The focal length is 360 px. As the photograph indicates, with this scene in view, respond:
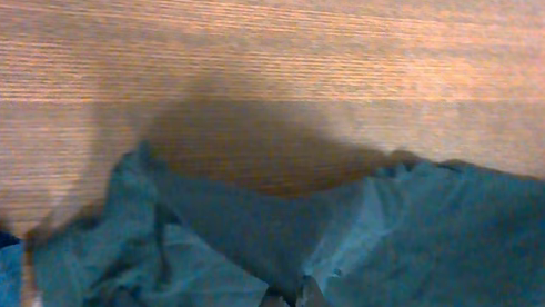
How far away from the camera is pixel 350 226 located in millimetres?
248

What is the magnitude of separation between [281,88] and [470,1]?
16.8 centimetres

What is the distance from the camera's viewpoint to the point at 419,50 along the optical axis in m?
0.27

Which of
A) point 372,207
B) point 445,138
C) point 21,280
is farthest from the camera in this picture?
point 445,138

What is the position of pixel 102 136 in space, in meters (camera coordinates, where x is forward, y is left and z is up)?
(0.223, 0.101, 0.010)

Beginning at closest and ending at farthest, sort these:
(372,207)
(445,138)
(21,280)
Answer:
(21,280) → (372,207) → (445,138)

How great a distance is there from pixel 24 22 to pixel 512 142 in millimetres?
355

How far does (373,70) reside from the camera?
0.850 ft

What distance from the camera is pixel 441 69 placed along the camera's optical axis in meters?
0.27

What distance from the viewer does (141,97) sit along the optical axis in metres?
0.23

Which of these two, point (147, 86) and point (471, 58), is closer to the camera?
point (147, 86)

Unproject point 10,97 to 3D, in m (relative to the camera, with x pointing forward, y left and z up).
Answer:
(0.213, 0.146, 0.031)

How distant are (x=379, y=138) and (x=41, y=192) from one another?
0.22m

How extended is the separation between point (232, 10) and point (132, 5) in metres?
0.06

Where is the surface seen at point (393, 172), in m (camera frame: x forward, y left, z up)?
(0.263, -0.091, -0.015)

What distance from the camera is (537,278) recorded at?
0.29 m

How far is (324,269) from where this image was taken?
251 millimetres

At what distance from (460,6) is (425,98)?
0.253 ft

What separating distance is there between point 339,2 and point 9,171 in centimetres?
23.0

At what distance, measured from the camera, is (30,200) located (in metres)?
0.22

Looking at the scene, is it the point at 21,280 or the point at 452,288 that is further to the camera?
the point at 452,288

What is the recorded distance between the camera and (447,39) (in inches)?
10.67
